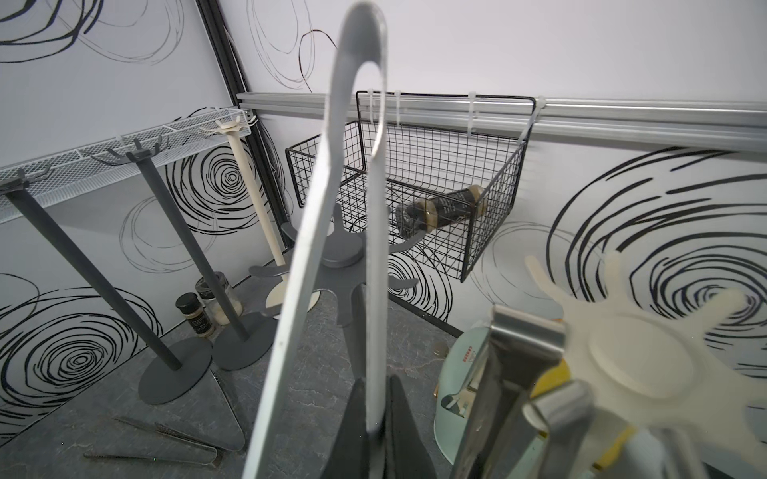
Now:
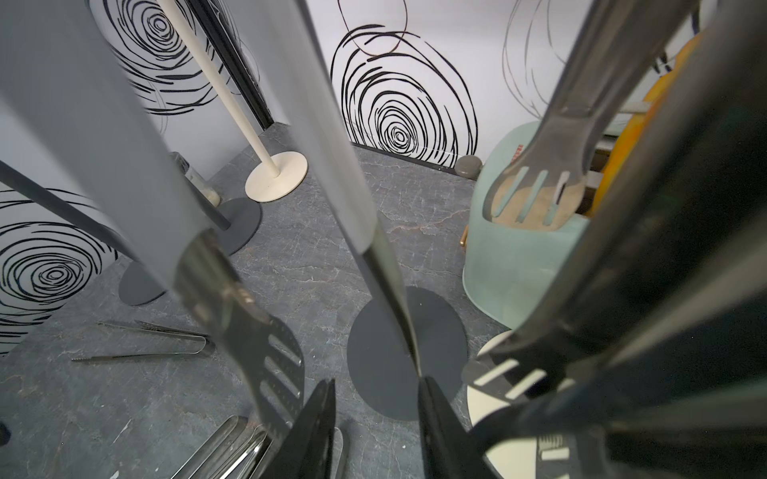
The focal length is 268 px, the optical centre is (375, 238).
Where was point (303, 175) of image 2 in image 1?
[315, 301]
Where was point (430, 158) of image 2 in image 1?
[417, 304]
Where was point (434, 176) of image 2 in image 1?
[419, 323]
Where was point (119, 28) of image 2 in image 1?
[204, 180]
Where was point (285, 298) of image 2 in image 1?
[289, 419]
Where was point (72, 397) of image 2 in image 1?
out of view
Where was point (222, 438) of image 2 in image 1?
out of view
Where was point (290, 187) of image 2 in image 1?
hidden
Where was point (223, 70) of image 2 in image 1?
[266, 204]
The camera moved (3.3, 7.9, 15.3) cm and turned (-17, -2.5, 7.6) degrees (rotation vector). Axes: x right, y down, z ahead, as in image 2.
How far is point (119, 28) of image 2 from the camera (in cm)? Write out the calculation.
In image 1: (204, 180)
Lens distortion: small, but non-square pixels can throw off triangulation
Depth ≈ 49.2 cm
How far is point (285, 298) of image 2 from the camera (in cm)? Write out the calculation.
In image 1: (289, 419)
Lens distortion: small, but non-square pixels can throw off triangulation
Depth ≈ 39.2 cm
